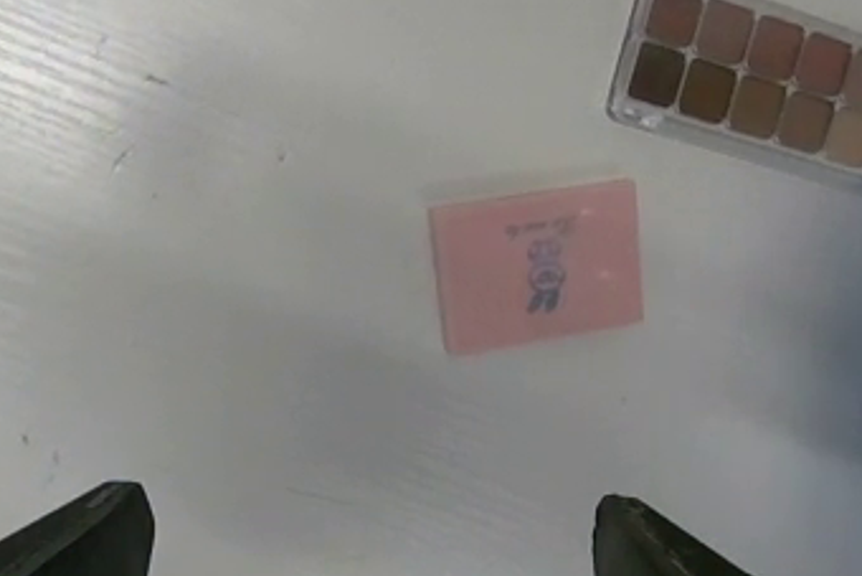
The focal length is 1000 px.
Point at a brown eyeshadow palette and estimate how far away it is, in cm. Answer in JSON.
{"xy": [728, 67], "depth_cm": 34.9}
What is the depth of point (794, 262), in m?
0.378
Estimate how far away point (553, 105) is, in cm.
34.1
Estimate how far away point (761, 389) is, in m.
0.389
